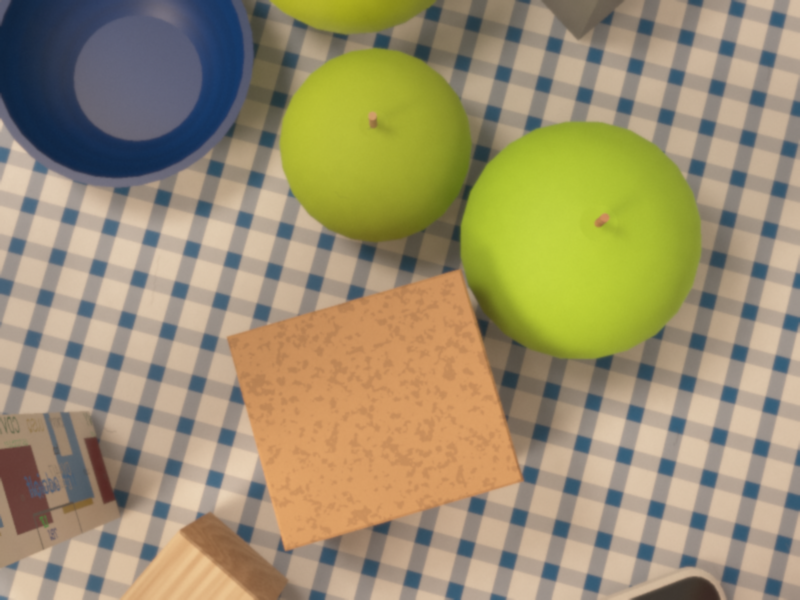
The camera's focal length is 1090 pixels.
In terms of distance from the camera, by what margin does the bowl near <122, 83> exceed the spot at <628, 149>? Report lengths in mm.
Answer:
62
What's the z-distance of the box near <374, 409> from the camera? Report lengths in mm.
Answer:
315
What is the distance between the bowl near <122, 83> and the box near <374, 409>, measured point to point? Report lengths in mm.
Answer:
160
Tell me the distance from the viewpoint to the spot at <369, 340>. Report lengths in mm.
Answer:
316
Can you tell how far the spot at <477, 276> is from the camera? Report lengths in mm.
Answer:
337
